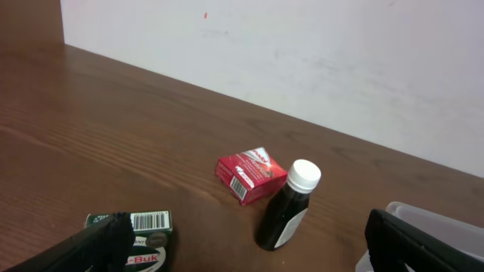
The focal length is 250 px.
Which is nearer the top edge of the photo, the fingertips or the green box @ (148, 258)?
The fingertips are nearer the top of the photo than the green box @ (148, 258).
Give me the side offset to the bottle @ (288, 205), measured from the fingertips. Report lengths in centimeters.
Approximately 4.7 centimeters right.
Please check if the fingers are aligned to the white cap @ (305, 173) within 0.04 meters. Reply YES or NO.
NO
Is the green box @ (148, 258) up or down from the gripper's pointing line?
To aim directly at the green box @ (148, 258), the end effector must shift, in its own frame, down.
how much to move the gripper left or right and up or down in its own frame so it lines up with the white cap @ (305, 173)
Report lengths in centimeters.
Move the gripper 6.1 centimeters right and 6.7 centimeters down.
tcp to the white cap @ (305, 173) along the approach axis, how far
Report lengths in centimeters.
Around 13.2 centimeters forward.
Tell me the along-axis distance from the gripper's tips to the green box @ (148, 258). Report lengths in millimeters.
75 millimeters or so.
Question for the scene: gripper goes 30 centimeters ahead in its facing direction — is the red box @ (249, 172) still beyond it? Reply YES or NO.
NO
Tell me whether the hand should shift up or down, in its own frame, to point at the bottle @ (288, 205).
For pointing at the bottle @ (288, 205), the required vertical shift in the gripper's frame is down.
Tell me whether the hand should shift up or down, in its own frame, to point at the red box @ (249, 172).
In the tool frame, pointing straight at the red box @ (249, 172) requires the gripper to move down.
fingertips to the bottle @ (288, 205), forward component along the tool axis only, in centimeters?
I'd say 12.7 centimeters.
